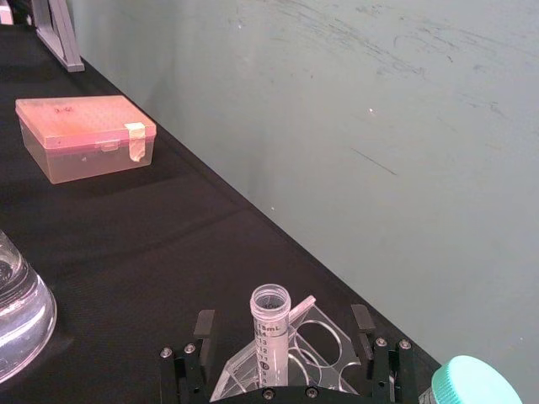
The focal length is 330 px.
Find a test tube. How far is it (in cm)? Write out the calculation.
Position in the image: (270, 299)
Endpoints: (255, 335), (287, 335)
Size in pixels = 287 - 255 = 32 px
Physical size ≈ 1.5 cm
Distance from the camera = focal length * physical size / size in pixels = 330 * 1.5 / 32 = 15.5 cm
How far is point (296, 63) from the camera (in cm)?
71.4
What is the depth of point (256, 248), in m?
0.347
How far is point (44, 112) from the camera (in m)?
0.334
